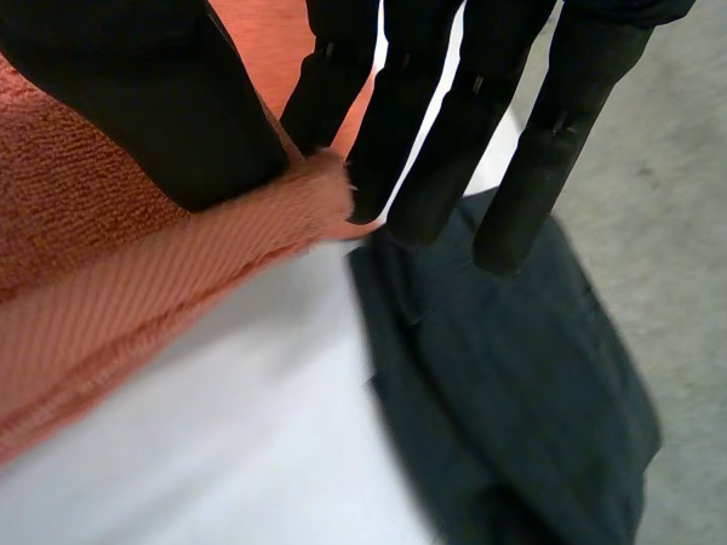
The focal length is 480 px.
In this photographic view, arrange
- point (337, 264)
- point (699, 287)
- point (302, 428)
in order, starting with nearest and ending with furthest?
point (302, 428)
point (337, 264)
point (699, 287)

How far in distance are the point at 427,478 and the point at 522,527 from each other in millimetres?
48

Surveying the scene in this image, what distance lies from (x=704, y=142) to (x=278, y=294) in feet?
1.639

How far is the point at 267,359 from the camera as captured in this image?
0.688ft

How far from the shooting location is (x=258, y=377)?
20.4 cm

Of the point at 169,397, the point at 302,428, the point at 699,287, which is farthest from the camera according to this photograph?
the point at 699,287

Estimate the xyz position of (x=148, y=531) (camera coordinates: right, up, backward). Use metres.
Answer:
(-0.071, -0.086, -0.157)

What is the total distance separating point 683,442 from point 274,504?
59.9 cm

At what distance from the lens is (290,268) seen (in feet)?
0.764

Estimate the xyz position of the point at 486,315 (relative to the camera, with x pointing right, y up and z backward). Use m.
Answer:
(0.062, -0.022, -0.242)

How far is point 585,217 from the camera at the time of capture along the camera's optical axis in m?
0.581

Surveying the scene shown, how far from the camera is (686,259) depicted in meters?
0.535

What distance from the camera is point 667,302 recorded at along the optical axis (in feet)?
1.832

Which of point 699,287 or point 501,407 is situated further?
point 699,287

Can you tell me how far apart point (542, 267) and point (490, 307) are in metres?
0.056

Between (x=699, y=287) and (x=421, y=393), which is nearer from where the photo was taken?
(x=421, y=393)

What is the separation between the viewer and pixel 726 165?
19.33 inches

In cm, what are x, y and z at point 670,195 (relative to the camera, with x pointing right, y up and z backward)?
(33.7, 8.5, -52.6)

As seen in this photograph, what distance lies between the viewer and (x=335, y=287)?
0.253 meters

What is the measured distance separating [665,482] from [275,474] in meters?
0.628

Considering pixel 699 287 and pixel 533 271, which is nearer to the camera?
pixel 533 271

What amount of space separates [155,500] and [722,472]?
2.200 feet

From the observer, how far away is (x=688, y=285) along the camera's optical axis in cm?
54.2
